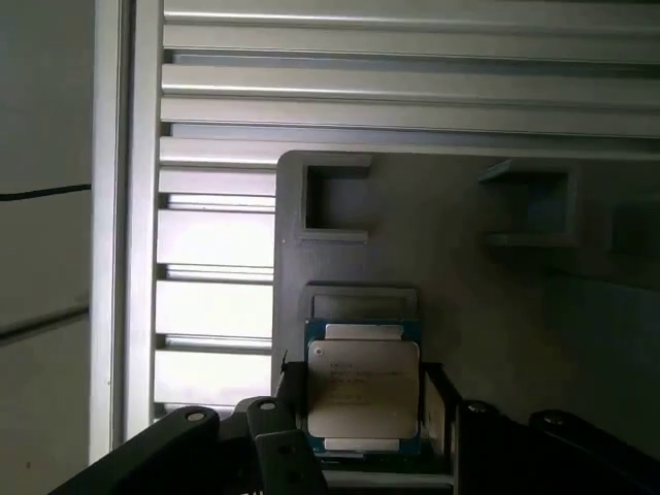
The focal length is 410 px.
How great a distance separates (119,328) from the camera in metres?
0.230

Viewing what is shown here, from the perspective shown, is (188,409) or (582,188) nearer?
(188,409)

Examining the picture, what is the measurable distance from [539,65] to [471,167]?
0.069 m

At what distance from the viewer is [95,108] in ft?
0.737

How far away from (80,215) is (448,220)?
1.138 meters

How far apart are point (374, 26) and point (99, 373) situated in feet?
0.810

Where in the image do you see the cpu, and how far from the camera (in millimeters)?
(363, 396), 153 millimeters

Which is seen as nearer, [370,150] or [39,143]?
[370,150]

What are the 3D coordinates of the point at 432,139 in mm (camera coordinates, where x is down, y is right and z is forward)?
(-62, 56, 223)

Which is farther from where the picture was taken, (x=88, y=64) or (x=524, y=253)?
(x=88, y=64)

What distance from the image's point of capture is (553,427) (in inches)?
4.01

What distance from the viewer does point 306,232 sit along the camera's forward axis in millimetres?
180

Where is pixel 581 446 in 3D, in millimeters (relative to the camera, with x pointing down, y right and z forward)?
(44, 57, 92)

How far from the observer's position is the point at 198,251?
228 millimetres

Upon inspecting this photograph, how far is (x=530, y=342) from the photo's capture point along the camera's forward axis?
0.219 metres

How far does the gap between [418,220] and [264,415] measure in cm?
14.0

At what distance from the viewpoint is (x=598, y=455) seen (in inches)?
3.45

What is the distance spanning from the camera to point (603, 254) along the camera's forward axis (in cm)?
21.7
